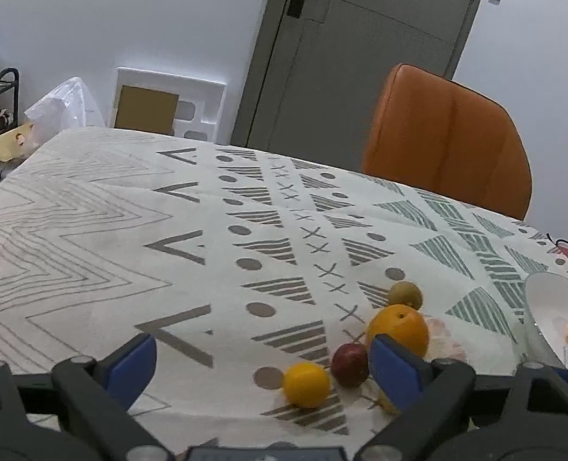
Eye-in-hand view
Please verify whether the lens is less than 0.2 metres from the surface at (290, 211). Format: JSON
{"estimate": false}
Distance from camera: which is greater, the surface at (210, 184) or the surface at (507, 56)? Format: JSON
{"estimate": "surface at (507, 56)"}
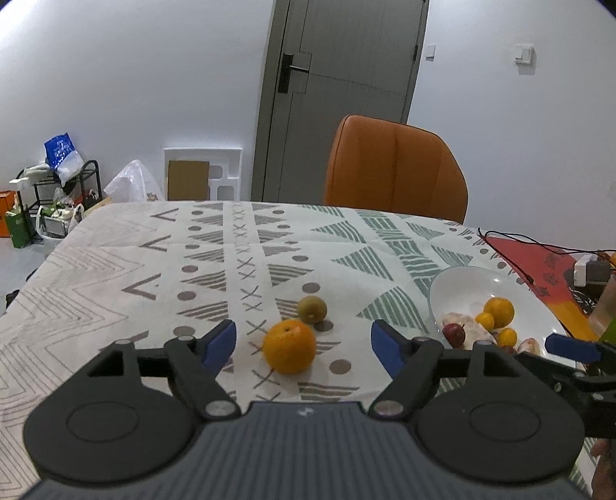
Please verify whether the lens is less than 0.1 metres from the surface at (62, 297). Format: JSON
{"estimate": false}
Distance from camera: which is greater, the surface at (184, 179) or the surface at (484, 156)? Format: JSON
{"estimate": "surface at (184, 179)"}
